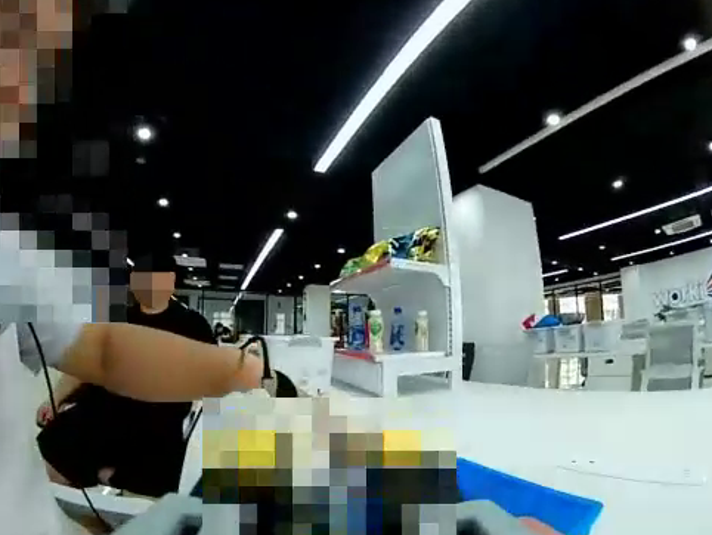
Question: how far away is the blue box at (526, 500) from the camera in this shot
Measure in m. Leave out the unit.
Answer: 0.23

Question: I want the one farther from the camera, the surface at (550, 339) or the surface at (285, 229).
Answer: surface at (285, 229)

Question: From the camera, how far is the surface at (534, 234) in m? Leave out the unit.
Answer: 3.32

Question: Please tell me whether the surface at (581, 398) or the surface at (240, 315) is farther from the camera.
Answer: surface at (240, 315)

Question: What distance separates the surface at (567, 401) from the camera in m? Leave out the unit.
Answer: 0.75

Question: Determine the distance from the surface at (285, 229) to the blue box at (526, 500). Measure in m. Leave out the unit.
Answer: 4.74

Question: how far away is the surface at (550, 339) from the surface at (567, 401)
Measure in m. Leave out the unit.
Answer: 1.78

